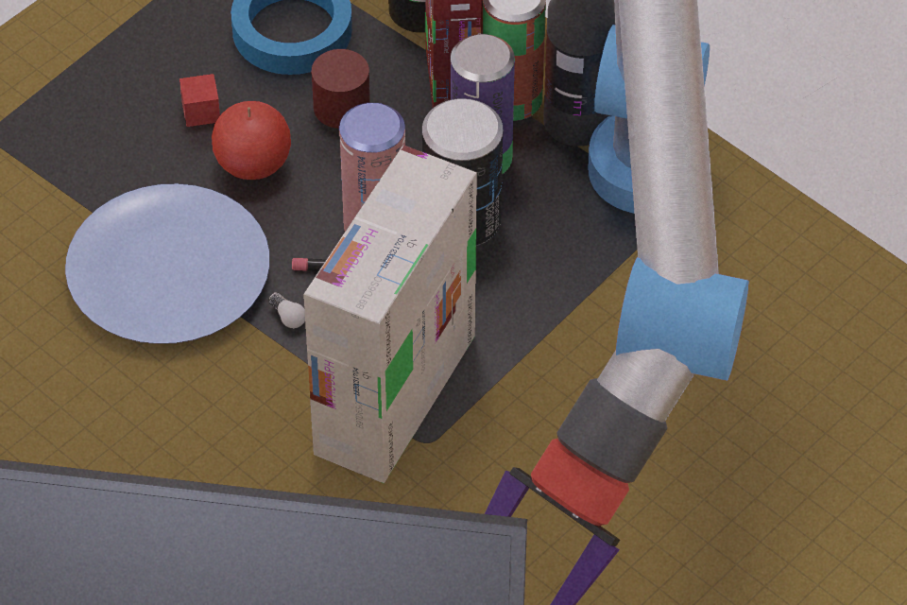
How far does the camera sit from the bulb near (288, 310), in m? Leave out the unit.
2.49

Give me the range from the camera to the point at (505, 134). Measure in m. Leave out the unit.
2.56

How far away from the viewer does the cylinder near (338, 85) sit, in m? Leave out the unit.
2.60

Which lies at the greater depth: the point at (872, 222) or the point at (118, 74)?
point at (872, 222)

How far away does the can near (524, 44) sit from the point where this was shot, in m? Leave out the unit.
2.56

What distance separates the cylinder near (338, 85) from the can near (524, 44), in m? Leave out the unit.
0.17

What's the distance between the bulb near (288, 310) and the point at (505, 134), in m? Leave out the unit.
0.24

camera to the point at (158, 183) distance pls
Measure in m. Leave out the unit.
2.60

